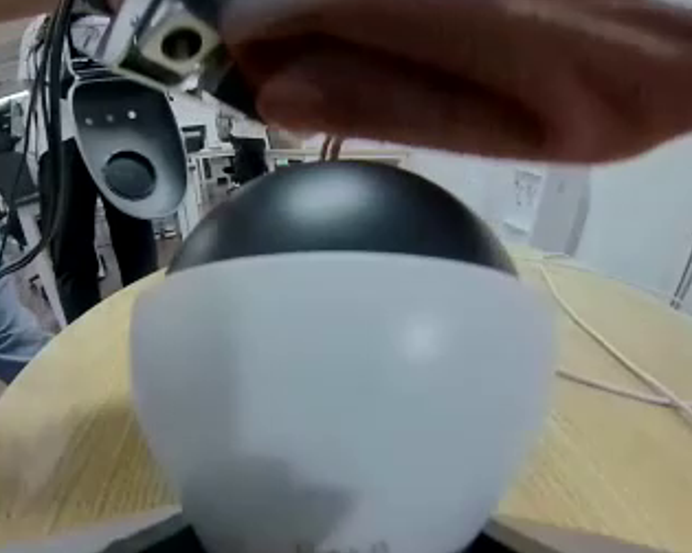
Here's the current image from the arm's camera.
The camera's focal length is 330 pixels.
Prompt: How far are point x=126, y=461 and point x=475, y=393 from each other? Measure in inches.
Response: 6.7in

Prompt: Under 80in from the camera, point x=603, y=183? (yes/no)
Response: Yes

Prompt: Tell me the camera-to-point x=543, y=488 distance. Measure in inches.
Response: 4.5in

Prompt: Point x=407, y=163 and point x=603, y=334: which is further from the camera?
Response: Point x=407, y=163

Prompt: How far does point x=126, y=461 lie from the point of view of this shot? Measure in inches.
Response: 5.0in

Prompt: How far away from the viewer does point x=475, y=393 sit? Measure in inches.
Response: 1.8in

